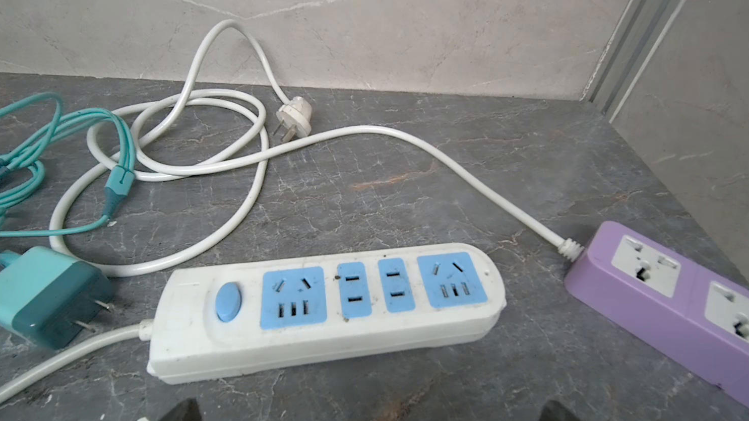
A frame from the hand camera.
<question>Starting from the centre of the picture, which direction leads toward the teal charger plug, right or left?
[A] right
[B] left</question>
<answer>B</answer>
<question>To reach the teal charger plug from the image centre, should the gripper move towards or away from the image's right edge?
[A] towards
[B] away from</question>
<answer>B</answer>
<question>Which way in the image should the purple power strip located at (726,321) be dragged so it ends up nearer the white power strip located at (327,308), right or left?
[A] left
[B] right</question>
<answer>A</answer>
<question>Would light from a torch held at the purple power strip located at (726,321) have to travel left or right across the picture to reach the white power strip located at (327,308)?
[A] left
[B] right</question>
<answer>A</answer>
